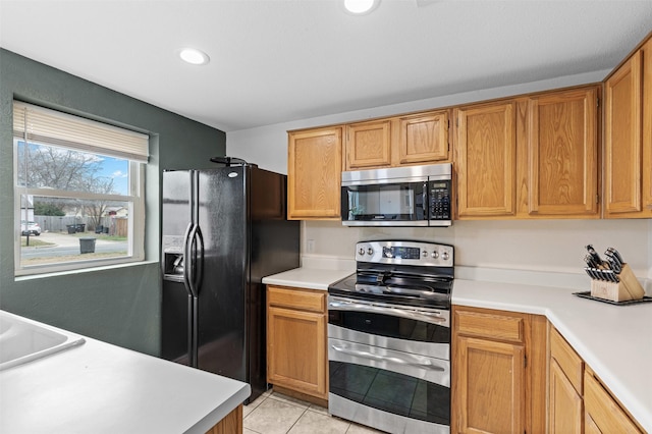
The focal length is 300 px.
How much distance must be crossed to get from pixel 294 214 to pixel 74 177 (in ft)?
5.41

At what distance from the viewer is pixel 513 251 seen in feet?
7.26

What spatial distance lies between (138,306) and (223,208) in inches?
43.8

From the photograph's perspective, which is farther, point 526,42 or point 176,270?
point 176,270

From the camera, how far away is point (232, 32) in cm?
159

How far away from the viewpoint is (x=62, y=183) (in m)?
2.16

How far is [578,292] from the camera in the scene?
1830mm

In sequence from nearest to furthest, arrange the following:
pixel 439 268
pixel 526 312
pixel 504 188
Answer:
pixel 526 312 → pixel 504 188 → pixel 439 268

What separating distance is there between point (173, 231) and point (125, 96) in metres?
1.11

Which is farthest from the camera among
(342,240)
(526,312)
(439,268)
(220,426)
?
(342,240)

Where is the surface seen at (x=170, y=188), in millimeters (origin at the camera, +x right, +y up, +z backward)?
(-1280, 231, -2506)

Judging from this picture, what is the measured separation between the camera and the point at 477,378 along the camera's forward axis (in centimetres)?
174

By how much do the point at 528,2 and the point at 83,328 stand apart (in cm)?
322

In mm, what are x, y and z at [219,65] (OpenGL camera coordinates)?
(-674, 958, -1926)

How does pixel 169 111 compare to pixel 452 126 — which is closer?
pixel 452 126

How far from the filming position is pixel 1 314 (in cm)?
129

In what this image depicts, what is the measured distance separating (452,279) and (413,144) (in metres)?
1.06

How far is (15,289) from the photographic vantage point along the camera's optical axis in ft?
5.91

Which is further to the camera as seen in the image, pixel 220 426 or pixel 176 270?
pixel 176 270

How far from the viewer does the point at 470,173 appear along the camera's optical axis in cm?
206

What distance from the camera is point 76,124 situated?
218 centimetres

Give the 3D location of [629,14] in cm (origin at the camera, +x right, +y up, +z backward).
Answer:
(143, 95, -143)

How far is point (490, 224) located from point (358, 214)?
99 centimetres
